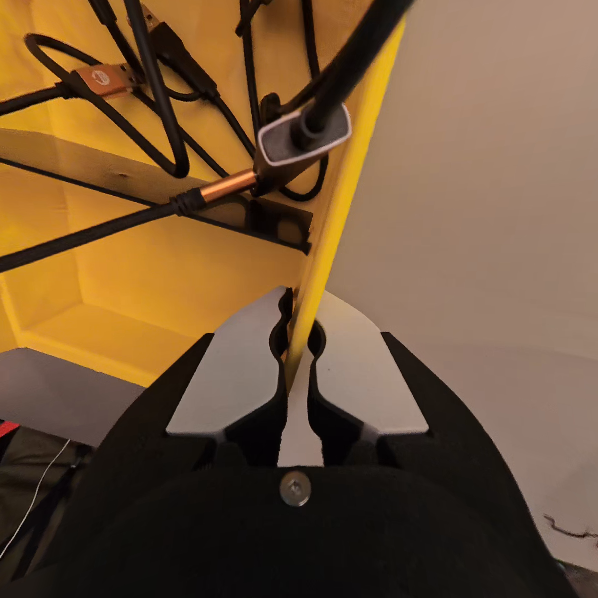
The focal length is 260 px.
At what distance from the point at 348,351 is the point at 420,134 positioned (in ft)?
0.421

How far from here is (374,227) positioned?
16.7 centimetres

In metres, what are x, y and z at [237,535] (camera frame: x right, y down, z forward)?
(-0.010, 0.040, 0.043)

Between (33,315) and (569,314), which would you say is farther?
(33,315)

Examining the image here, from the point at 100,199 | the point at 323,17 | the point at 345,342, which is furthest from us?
the point at 100,199

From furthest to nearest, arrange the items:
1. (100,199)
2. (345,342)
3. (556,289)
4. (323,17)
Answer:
(100,199) → (556,289) → (323,17) → (345,342)

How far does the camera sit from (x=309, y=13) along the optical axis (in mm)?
128

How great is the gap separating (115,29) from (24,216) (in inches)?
4.97

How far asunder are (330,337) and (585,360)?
0.205 metres

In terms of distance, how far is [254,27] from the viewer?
137 millimetres

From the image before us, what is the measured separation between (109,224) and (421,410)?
0.422ft

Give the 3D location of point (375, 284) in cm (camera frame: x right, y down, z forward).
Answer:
(5.3, -0.9, 18.3)

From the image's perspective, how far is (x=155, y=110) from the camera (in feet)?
0.512

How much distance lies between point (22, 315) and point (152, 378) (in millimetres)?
101

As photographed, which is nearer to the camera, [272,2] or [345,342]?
[345,342]

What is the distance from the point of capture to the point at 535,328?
0.176m

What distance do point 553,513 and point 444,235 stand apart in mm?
368

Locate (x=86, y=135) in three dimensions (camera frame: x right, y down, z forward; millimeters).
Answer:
(-138, -105, 174)

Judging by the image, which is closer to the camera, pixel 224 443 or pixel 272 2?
pixel 224 443

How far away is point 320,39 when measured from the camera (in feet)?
0.439

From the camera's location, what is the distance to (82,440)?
0.351 meters

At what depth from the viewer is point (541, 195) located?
145 millimetres

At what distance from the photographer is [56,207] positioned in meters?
0.190
